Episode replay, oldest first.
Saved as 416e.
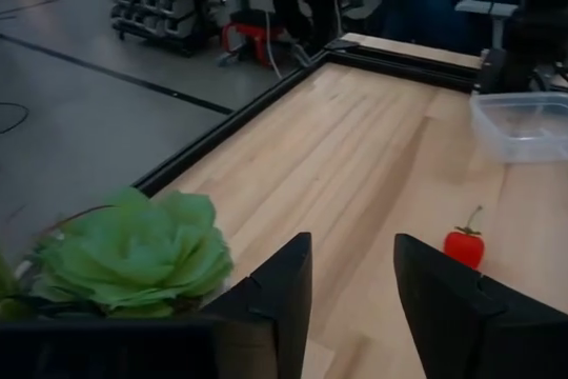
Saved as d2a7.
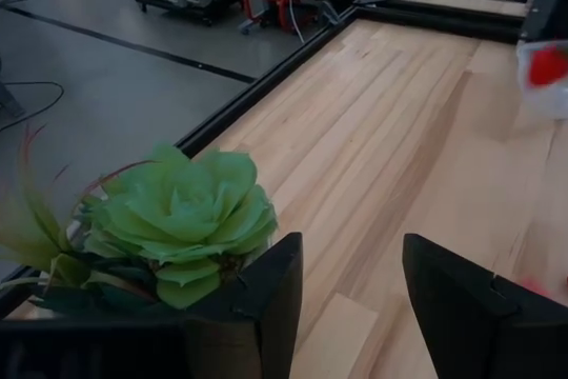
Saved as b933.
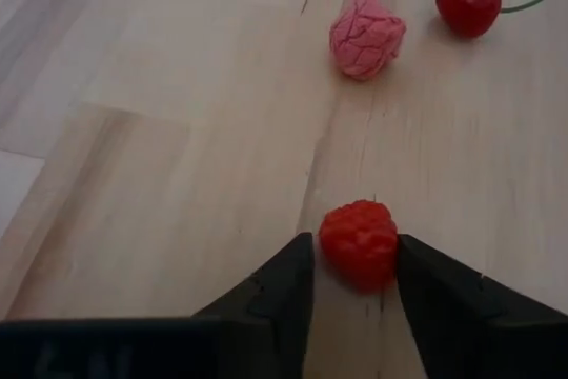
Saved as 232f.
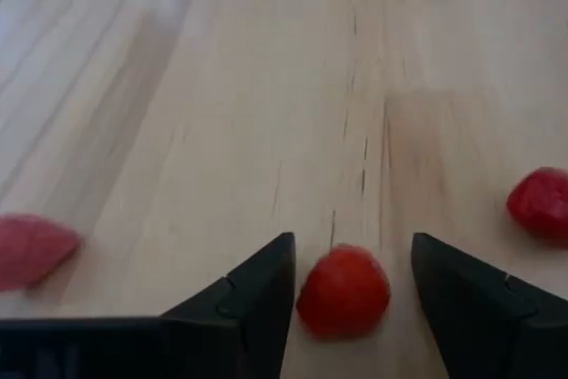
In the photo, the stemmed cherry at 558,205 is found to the right of the gripper.
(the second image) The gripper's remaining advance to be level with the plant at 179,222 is 2.2 inches.
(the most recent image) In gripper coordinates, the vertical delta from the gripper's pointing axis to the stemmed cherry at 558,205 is 0.7 inches up.
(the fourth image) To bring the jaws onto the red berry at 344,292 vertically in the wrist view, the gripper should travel 0.1 inches down.
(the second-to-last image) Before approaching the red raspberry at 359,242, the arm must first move 0.0 inches to the right and 0.3 inches up.
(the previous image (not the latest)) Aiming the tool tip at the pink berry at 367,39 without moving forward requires 0.2 inches to the right and 2.6 inches up.
